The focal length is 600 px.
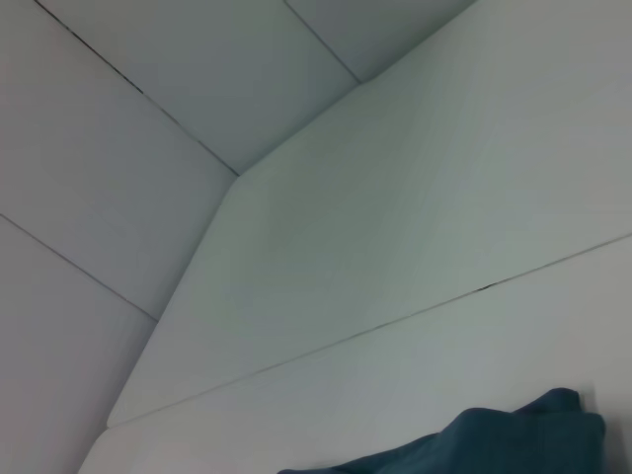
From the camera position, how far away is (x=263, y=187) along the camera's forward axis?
109.6 cm

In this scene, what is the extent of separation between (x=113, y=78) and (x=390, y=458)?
99.2 cm

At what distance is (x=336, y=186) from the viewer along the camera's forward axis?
0.83m

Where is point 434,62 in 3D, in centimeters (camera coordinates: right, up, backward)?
(15.8, 24.9, -84.9)

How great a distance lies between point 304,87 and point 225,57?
15.1 centimetres

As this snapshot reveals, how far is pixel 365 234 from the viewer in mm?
668

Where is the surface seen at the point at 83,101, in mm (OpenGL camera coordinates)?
(-441, 255, -1118)

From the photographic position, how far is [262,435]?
0.57m

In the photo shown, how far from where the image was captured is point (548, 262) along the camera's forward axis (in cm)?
42.6

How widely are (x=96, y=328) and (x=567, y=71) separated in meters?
0.82

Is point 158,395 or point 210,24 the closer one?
point 158,395

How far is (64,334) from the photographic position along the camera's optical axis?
3.228 ft

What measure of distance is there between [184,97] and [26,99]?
0.912 feet

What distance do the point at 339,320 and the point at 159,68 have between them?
75.7 centimetres

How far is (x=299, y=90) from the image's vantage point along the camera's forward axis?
1.09 m

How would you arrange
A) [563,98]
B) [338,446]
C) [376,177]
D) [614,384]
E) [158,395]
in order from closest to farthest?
[614,384]
[338,446]
[563,98]
[376,177]
[158,395]

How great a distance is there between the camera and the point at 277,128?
1.17m

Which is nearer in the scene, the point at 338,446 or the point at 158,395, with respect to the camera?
the point at 338,446

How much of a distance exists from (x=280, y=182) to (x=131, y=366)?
40.9cm

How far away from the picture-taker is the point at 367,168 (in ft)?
2.57

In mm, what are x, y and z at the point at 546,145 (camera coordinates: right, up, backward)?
(193, 80, -518)

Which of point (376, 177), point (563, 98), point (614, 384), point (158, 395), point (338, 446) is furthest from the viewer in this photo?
point (158, 395)

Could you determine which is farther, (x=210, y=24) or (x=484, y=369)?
(x=210, y=24)
